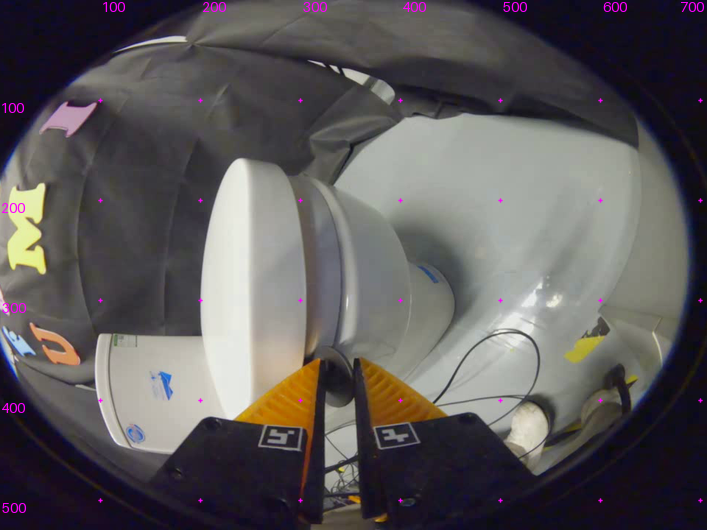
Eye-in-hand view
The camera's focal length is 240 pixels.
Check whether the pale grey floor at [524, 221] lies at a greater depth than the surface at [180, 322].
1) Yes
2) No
2

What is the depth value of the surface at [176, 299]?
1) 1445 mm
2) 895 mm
2

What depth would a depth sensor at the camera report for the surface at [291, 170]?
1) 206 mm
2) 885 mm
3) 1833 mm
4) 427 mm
2

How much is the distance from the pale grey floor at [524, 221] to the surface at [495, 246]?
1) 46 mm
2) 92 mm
2

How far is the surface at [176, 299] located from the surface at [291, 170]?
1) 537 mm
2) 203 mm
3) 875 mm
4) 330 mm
3

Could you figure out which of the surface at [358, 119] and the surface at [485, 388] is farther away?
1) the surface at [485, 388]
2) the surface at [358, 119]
2

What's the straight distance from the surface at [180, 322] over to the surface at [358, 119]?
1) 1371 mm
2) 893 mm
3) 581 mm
1

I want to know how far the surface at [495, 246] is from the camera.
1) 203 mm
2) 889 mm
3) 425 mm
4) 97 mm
3

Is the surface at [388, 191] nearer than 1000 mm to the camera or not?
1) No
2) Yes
2

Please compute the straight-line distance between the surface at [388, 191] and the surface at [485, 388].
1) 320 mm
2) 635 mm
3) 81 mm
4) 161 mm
2

